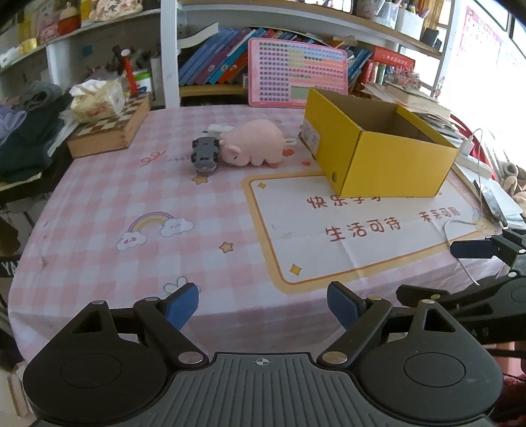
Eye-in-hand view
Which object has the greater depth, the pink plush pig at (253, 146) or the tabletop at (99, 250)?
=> The pink plush pig is further.
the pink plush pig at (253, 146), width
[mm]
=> That'd be about 75 mm.
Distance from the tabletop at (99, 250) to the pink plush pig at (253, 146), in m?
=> It comes to 0.28 m.
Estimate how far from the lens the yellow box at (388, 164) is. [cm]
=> I'd estimate 34 cm.
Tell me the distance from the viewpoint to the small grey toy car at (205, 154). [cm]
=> Maybe 36 cm.
